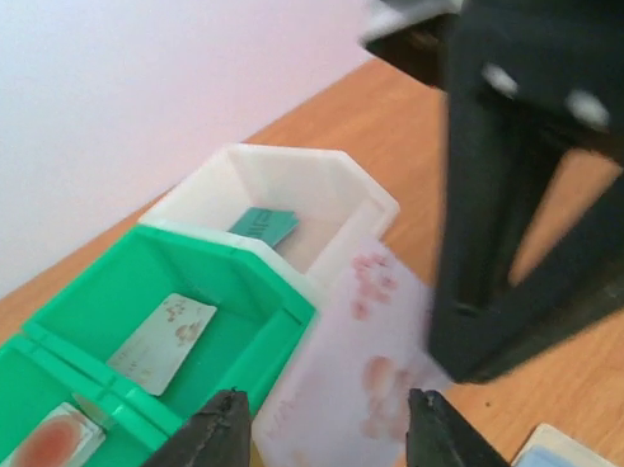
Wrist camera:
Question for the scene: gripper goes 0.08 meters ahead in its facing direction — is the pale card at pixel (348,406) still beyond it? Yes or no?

No.

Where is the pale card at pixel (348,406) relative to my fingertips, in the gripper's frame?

Right by 0.005 meters, down by 0.029 meters and forward by 0.033 meters.

